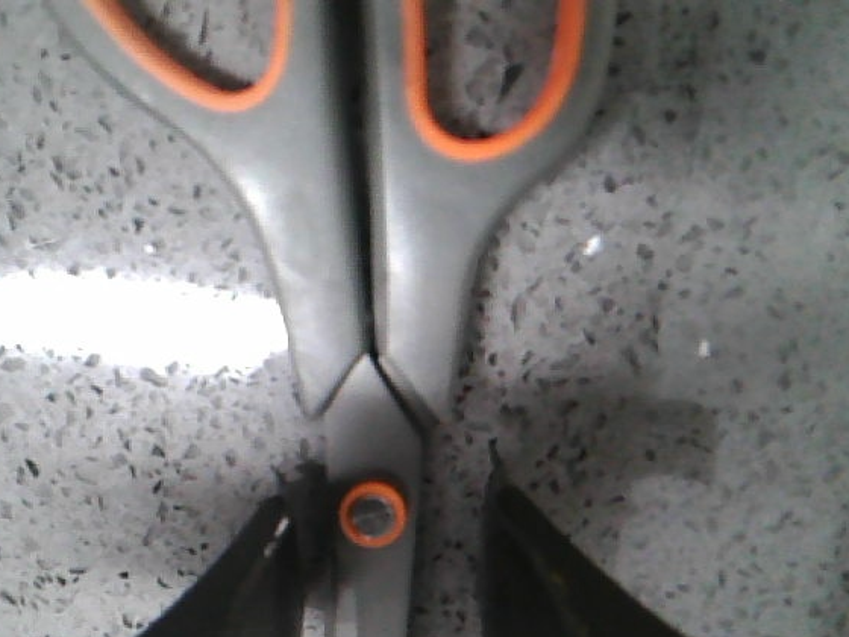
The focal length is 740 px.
Relative to my fingertips, how far to the side is the scissors located at (376, 226)?
0.3 cm to the left
Along the approach direction, how far is the scissors located at (376, 226) past the fingertips?
0.6 cm
